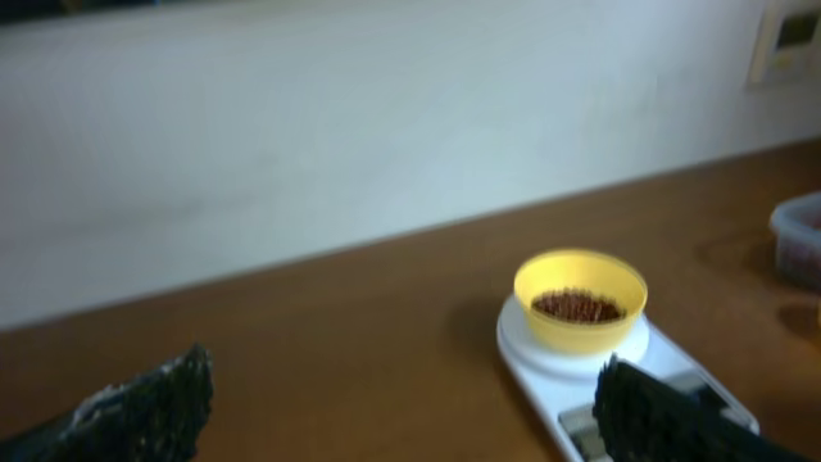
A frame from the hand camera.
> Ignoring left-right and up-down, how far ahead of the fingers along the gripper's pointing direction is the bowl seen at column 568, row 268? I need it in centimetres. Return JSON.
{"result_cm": 32.0}
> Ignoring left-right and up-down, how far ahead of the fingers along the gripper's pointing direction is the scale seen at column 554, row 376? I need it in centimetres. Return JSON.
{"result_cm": 21.7}
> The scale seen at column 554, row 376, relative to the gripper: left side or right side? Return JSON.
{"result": "right"}
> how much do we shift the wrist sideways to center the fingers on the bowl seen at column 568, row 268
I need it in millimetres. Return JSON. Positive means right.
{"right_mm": 173}
